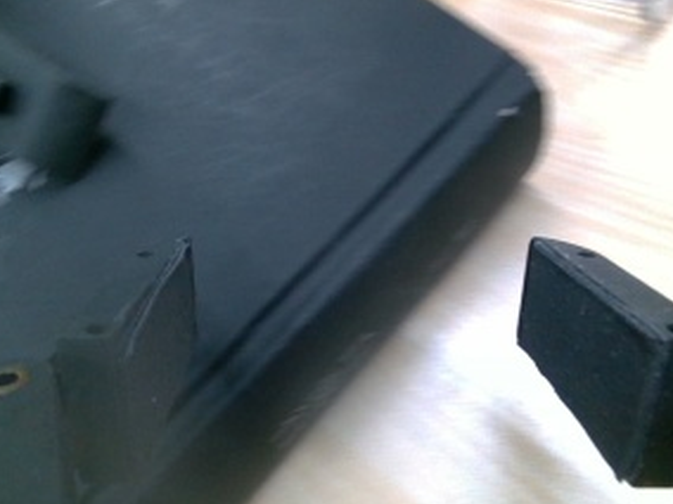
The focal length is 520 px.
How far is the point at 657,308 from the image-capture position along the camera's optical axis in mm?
72

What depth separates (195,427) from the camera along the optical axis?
0.351 ft

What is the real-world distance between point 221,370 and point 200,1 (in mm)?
111

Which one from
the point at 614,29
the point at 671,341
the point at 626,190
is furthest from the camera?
the point at 614,29

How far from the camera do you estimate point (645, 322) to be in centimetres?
6.9

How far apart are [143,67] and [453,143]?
0.298ft

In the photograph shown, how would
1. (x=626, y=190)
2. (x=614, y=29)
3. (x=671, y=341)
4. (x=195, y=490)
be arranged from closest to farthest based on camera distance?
(x=671, y=341) → (x=195, y=490) → (x=626, y=190) → (x=614, y=29)

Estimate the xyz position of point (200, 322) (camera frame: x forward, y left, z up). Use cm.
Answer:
(11.7, 3.1, -1.6)

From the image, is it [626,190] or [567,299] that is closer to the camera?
[567,299]

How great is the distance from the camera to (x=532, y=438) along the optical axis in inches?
4.98

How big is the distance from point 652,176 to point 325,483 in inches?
5.13

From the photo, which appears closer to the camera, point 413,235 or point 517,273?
point 413,235

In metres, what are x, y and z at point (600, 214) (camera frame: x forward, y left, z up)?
(0.155, -0.078, 0.011)

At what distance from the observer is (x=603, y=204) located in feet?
0.514

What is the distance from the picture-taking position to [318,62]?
0.466 feet

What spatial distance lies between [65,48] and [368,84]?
0.304ft

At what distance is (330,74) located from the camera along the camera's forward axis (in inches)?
5.52

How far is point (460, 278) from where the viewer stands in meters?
0.153

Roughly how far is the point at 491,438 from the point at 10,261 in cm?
12.9

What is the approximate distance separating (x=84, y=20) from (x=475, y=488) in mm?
171

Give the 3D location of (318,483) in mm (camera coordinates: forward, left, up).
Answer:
(130, 5, -58)

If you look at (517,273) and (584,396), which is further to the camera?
(517,273)

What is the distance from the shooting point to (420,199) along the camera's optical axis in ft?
0.410
